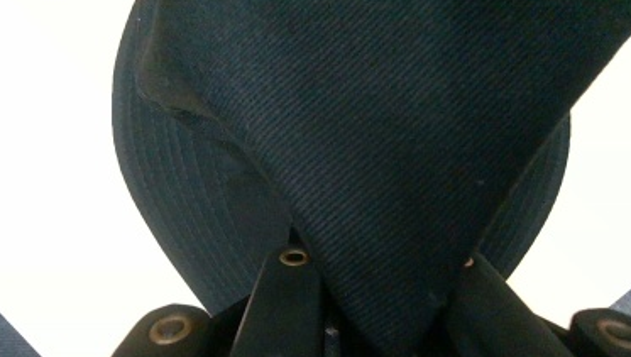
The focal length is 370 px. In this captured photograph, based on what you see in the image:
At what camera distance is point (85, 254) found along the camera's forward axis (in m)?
0.25

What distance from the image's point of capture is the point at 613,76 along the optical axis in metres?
0.23

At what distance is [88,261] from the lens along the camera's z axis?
248 millimetres

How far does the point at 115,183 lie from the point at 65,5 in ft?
0.39

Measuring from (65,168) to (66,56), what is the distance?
7.4 cm

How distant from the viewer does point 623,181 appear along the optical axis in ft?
0.77

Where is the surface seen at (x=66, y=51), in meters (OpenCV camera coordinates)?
(-0.163, -0.083, 0.242)

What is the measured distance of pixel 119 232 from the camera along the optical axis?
247 mm

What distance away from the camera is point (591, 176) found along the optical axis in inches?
9.23

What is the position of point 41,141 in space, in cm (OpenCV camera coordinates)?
(-18.3, -2.5, 24.5)

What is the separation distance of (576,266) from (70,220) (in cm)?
33.7

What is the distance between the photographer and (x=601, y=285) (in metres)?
0.24

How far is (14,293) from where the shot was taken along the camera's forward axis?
0.25m

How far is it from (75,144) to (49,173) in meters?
0.03

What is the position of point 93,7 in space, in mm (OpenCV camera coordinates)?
(-144, -111, 240)

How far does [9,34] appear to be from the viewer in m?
0.24

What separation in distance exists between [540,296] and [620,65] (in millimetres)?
157

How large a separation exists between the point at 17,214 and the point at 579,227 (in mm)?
373
